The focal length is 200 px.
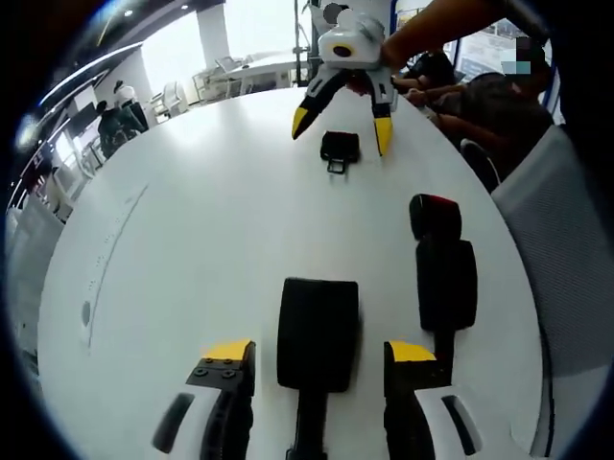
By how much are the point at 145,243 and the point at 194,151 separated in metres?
0.208

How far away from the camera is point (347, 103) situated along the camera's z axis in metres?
0.394

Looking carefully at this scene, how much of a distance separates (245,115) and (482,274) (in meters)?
0.523

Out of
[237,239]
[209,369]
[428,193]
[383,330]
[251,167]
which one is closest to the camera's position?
[209,369]

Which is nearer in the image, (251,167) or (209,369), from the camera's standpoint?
(209,369)

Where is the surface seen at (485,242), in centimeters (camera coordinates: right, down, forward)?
(19.9, -0.2, 17.8)

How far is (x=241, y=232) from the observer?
0.635ft

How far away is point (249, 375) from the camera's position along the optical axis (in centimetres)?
8.4

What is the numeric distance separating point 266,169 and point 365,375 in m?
0.252

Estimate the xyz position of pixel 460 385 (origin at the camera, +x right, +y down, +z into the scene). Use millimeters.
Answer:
(120, 117, 105)

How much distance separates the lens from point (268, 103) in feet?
1.370

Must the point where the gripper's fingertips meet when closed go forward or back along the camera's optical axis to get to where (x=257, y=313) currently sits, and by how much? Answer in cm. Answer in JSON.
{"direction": "forward", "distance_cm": 3.4}

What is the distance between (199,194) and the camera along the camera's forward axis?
0.763ft

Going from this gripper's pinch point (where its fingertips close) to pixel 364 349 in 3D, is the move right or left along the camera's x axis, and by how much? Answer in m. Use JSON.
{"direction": "right", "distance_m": 0.031}

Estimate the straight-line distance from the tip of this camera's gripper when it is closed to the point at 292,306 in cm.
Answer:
2.8

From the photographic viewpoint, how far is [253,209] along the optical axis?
0.689 feet

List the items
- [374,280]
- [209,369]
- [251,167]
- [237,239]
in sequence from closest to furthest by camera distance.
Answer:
1. [209,369]
2. [374,280]
3. [237,239]
4. [251,167]

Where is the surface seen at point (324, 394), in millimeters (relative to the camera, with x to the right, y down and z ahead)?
(6, 103, 112)

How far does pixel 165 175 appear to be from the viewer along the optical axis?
0.892ft

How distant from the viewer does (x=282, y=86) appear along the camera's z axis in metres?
2.037

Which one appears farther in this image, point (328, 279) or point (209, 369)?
point (328, 279)

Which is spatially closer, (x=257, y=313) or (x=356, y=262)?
(x=257, y=313)

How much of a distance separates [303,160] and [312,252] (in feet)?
0.469

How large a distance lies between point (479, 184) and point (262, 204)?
0.324 meters

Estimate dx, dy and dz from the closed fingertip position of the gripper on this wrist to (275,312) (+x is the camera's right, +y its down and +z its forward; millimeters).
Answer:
(-35, -5, 35)

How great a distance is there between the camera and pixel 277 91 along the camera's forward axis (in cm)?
49.7

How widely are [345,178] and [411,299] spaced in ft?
0.505
